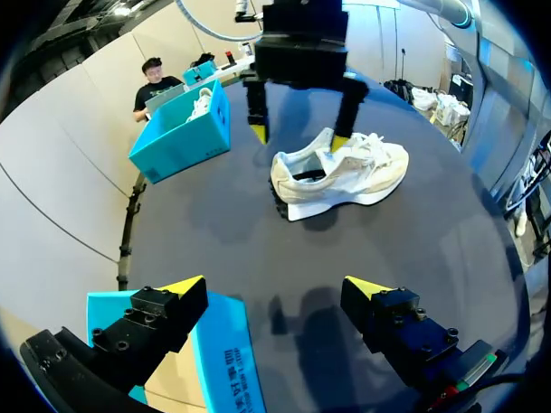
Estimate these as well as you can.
Q1. Which is more close to camera, the shoe at (342, 172) or the surface at (121, 282)?
A1. the shoe at (342, 172)

Q2. Estimate the distance that separates the surface at (121, 282) and the shoe at (342, 172).
A2. 78.3 in

Q3. Depth ordering question: the surface at (380, 273) in front of the surface at (159, 226) relative to the camera? (yes/no)
A3. yes

Q4. Please compare the surface at (235, 264) and the surface at (191, 183) and say which is nearer to the camera.
A4. the surface at (235, 264)

Q5. In this picture, how far from the camera is the surface at (174, 145)?
A5. 18.3 in

